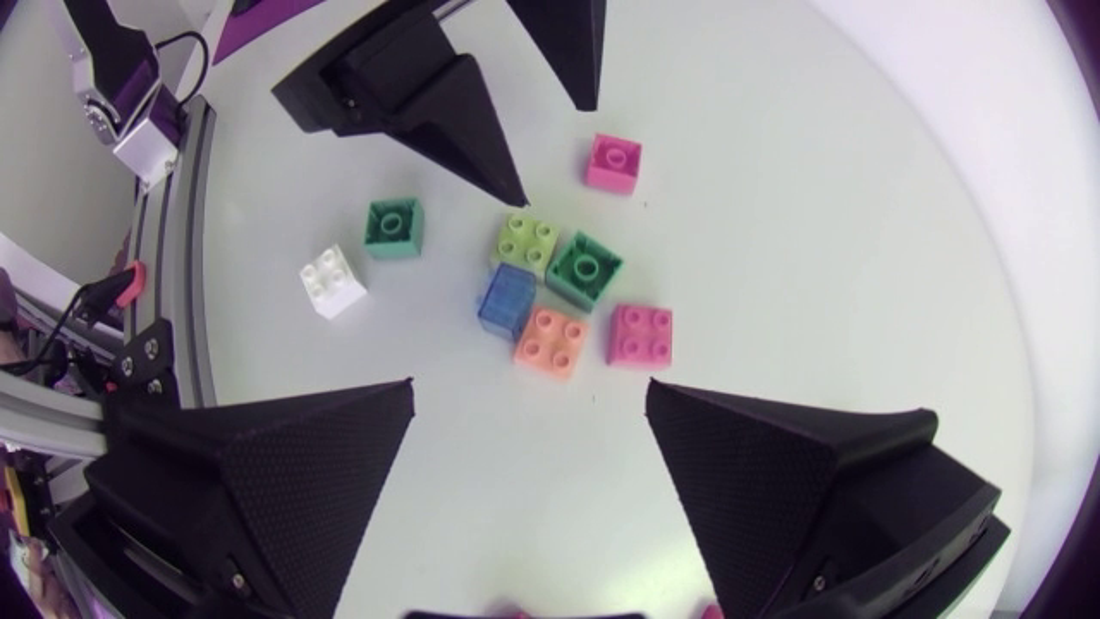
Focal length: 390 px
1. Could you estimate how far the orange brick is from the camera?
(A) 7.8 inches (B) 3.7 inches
(A)
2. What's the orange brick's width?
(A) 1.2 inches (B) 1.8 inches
(A)
